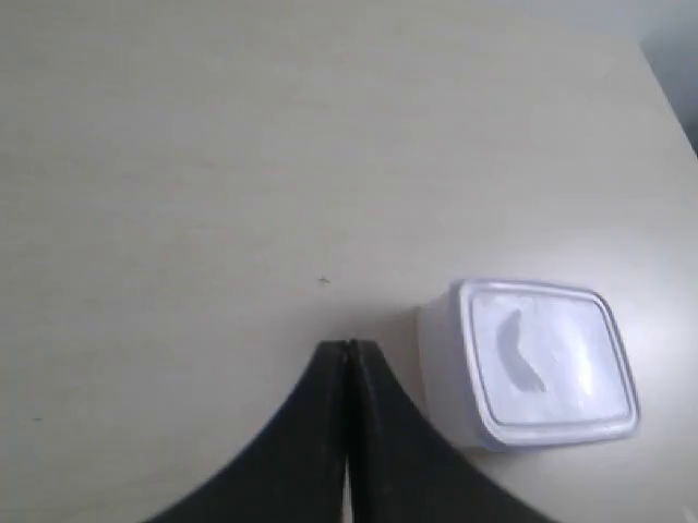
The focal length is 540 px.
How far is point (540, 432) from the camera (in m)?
0.390
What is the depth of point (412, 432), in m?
0.080
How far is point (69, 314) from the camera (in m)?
0.339
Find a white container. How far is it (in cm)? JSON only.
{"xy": [540, 361], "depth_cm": 41.4}
